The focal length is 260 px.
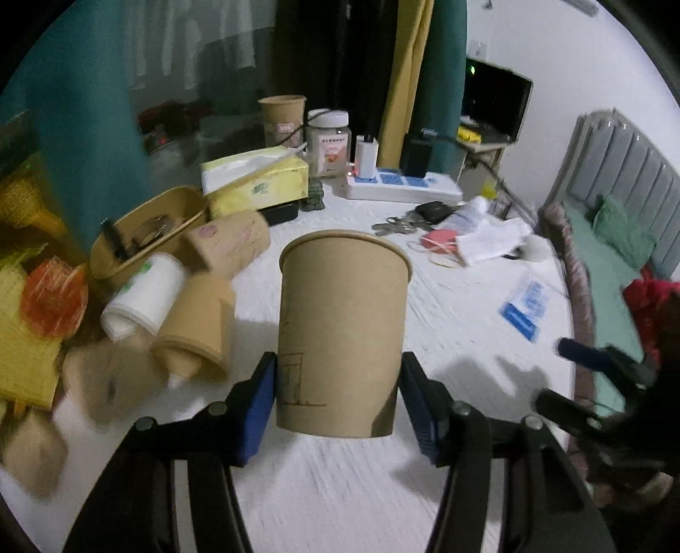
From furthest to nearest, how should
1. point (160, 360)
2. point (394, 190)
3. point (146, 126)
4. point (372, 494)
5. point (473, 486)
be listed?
point (146, 126), point (394, 190), point (160, 360), point (372, 494), point (473, 486)

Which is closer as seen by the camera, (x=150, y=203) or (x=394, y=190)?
(x=150, y=203)

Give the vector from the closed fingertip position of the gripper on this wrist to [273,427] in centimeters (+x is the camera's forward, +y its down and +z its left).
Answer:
(5.3, 7.5, 5.0)

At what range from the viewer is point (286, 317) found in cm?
11.5

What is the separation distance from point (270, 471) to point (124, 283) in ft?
0.799

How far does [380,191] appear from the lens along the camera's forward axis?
0.379 meters

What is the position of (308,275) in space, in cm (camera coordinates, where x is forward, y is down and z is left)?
(11.3, -0.6, 1.2)

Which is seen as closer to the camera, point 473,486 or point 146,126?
point 473,486

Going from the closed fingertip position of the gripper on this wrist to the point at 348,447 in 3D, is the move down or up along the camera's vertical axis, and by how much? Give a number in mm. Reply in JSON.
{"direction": "down", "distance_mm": 87}

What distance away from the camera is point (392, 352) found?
4.29 inches

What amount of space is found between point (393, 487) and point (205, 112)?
3.259 feet

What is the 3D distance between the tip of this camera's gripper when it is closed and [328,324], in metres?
0.034

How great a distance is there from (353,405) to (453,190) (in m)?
0.407

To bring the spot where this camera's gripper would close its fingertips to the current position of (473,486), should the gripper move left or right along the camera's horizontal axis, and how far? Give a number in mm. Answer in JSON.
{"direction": "right", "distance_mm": 34}

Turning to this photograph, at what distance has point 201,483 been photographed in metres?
0.046

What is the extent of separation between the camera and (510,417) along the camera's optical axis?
0.187m

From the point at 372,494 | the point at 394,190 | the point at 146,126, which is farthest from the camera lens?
the point at 146,126

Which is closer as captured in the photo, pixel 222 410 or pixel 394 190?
pixel 222 410

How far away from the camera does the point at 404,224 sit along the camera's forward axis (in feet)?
1.140

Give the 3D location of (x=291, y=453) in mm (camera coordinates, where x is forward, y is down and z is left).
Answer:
(172, 126, 35)

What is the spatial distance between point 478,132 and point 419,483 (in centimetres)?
133.0

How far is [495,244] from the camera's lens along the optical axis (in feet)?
1.062

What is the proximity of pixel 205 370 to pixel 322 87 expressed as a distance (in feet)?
3.178

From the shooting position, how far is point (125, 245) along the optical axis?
24.9cm

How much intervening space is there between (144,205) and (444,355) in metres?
0.415

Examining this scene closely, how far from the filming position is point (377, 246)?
0.380 ft

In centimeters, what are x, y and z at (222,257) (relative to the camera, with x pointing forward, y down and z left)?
(23.0, -3.1, 10.9)
